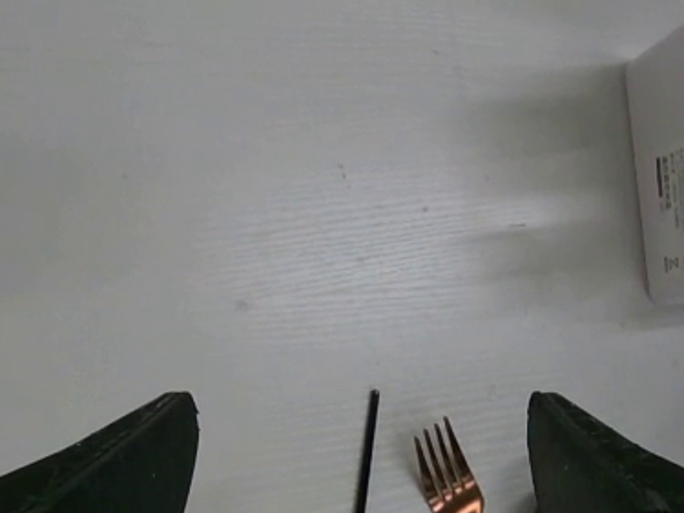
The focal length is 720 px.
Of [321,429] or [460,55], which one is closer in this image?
[321,429]

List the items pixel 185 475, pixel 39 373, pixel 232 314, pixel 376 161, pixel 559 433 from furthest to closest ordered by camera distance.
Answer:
pixel 376 161 → pixel 232 314 → pixel 39 373 → pixel 185 475 → pixel 559 433

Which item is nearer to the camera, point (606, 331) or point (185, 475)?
point (185, 475)

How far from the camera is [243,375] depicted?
0.325 metres

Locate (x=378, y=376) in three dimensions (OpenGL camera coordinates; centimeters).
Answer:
(1.8, -5.9, -34.2)

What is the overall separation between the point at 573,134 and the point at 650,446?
178 mm

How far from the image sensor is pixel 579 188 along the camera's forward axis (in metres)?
0.390

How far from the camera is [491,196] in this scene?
1.229 ft

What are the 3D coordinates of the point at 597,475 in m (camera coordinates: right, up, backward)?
(0.035, -0.030, -0.094)

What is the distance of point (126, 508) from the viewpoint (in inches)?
4.34

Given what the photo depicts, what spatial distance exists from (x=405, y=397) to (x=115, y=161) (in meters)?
0.171

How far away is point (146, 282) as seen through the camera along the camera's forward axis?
321 mm

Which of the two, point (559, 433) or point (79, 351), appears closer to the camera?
point (559, 433)

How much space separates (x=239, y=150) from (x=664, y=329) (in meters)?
0.251

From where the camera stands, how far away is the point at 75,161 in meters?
0.322

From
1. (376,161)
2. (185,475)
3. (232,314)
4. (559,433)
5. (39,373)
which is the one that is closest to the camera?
(559,433)

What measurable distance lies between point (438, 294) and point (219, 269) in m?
0.108

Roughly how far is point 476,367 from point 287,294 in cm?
10.3

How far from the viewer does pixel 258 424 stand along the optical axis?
1.059 feet

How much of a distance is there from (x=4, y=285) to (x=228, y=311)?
93 millimetres

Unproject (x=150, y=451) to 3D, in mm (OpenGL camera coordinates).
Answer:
(-33, -34, -122)

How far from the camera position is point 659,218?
381 millimetres

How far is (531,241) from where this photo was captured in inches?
14.84
